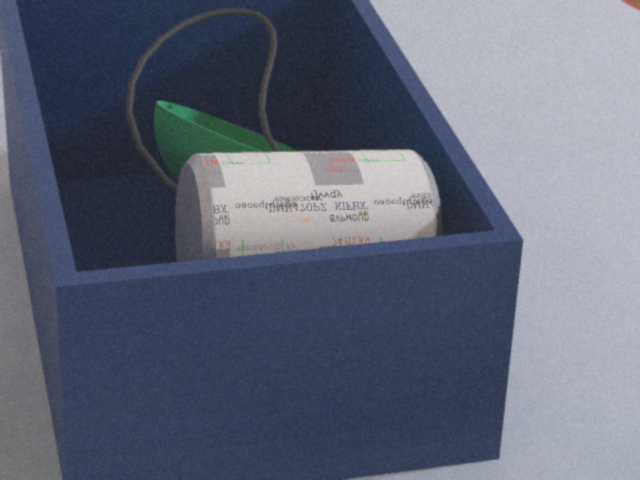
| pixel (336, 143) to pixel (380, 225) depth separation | 25 centimeters. |
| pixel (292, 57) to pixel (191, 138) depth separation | 14 centimeters. |
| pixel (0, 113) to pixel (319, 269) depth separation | 36 centimeters. |
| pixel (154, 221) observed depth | 97 centimeters. |
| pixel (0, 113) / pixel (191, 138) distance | 26 centimeters. |
